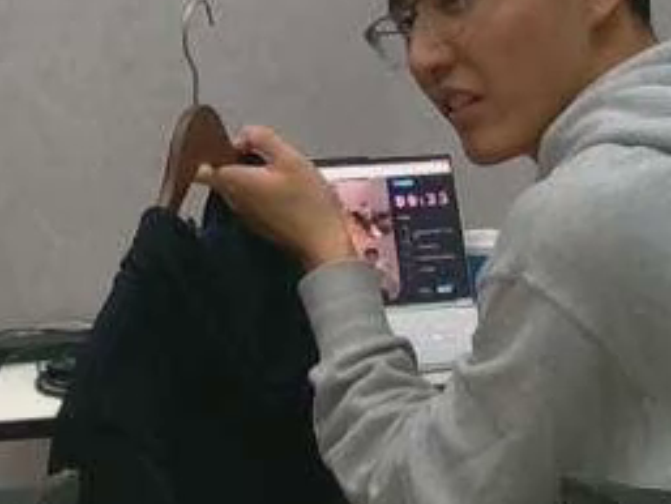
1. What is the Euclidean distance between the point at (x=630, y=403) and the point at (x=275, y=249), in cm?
35.9 cm
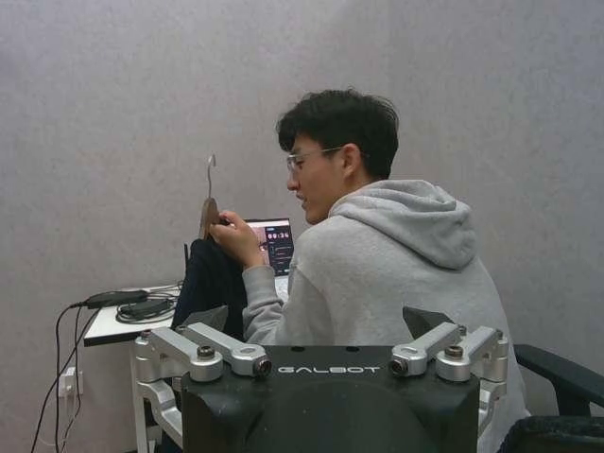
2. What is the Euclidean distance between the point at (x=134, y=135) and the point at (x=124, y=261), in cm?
49.9 cm
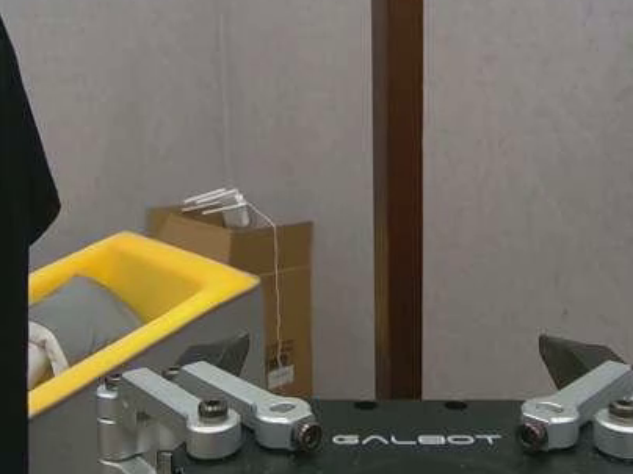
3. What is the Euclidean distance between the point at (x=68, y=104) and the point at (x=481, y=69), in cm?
138.7 cm
